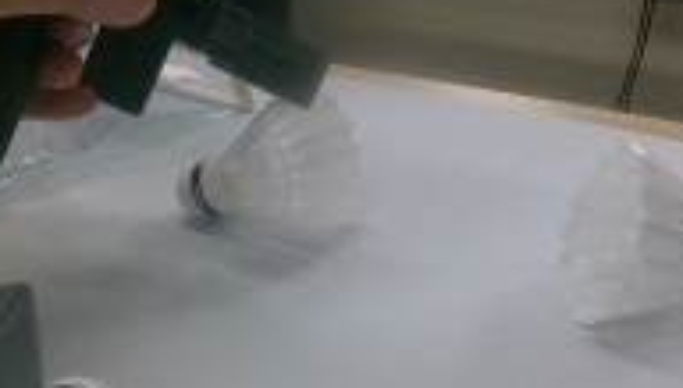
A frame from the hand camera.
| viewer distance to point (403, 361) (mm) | 248 |
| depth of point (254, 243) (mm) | 325 |
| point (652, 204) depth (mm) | 250 |
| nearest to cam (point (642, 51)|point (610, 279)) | point (610, 279) |
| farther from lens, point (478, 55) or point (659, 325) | point (478, 55) |
